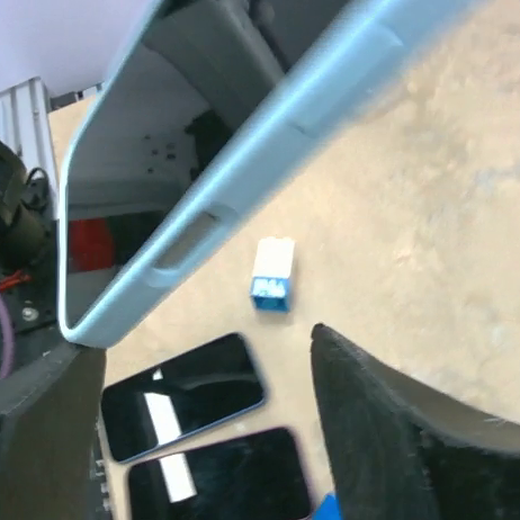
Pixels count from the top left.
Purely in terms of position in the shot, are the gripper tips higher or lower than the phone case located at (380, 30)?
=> lower
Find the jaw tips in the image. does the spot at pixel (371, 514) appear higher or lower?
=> lower
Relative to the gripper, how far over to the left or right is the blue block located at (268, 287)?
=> 5.1 centimetres right
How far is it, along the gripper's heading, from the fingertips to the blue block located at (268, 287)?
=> 20.4 centimetres
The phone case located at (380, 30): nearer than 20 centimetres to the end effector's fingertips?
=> yes
